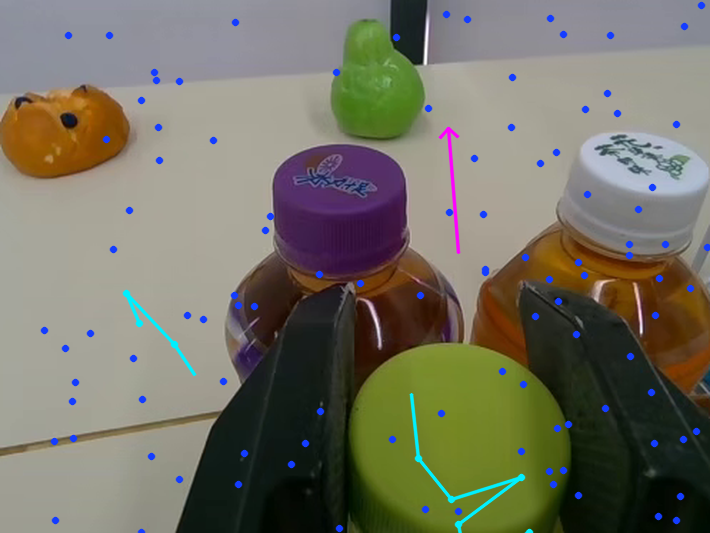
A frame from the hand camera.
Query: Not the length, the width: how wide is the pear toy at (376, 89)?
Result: 7.0 cm
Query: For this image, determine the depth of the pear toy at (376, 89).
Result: 42.2 cm
